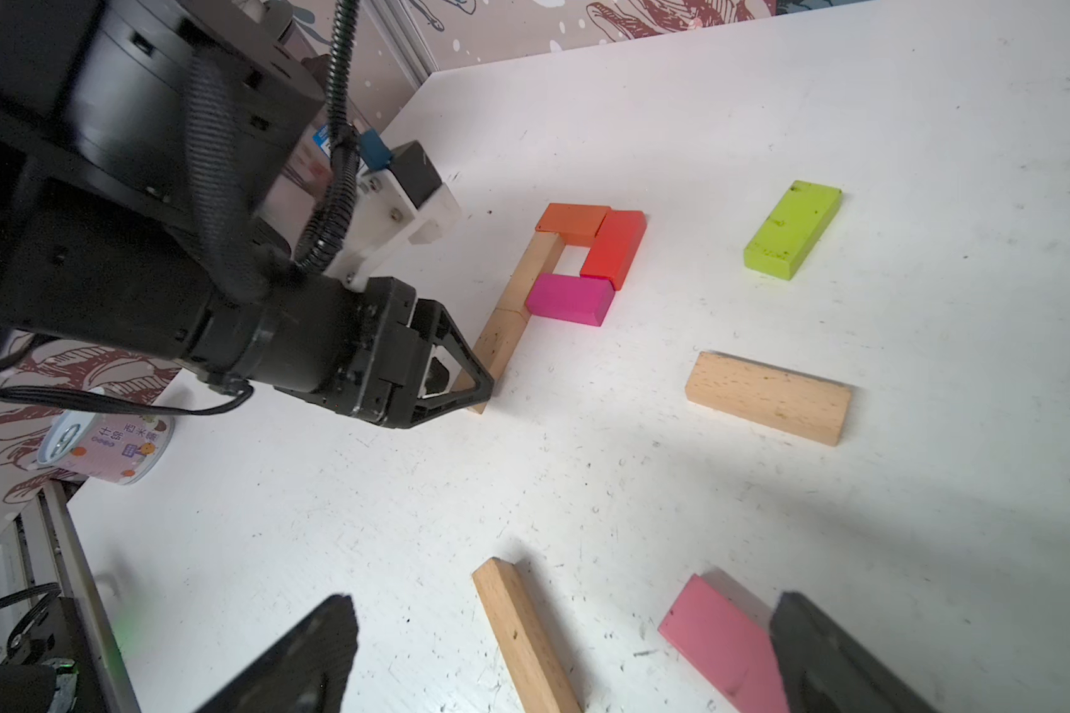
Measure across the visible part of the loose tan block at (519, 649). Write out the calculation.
Physical span ≈ 2.5 cm
Endpoints: (501, 656), (550, 637)
Span in the image = √((550 - 501)² + (656 - 637)²) = 53 px
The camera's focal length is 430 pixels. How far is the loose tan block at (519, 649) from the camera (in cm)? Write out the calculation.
Depth = focal length · physical span / span in the image = 430 · 2.5 / 53 = 20.3 cm
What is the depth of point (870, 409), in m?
0.210
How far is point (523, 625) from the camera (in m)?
0.201
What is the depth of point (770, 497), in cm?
20.8
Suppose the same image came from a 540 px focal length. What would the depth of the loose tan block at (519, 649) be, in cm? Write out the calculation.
Depth = focal length · physical span / span in the image = 540 · 2.5 / 53 = 25.5 cm
